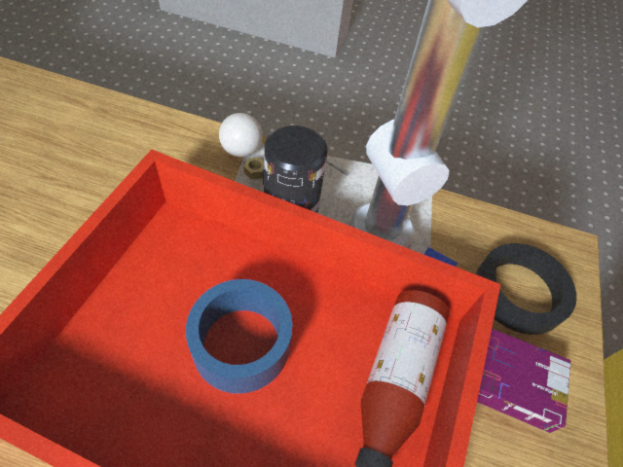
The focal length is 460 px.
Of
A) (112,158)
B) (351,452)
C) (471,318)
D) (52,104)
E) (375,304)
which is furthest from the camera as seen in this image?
(52,104)

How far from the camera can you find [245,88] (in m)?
1.677

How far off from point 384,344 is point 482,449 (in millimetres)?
135

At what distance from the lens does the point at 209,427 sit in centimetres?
42.6

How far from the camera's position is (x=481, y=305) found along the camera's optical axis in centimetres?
44.2

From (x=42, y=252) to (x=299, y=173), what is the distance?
1.003 ft

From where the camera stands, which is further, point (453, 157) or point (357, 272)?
point (453, 157)

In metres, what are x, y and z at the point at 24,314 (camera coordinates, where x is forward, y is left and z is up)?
(0.406, 0.252, -0.071)

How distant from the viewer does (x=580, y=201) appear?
1.494 m

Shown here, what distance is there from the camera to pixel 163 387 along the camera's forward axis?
443mm

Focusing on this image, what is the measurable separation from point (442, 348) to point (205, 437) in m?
0.253

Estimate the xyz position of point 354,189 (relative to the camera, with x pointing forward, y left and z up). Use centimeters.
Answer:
(61.1, -5.7, 5.9)

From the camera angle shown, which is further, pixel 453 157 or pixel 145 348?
pixel 453 157

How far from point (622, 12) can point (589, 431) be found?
8.235ft

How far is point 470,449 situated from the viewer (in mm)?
437

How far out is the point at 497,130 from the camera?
1660mm

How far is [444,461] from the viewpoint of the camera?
366mm
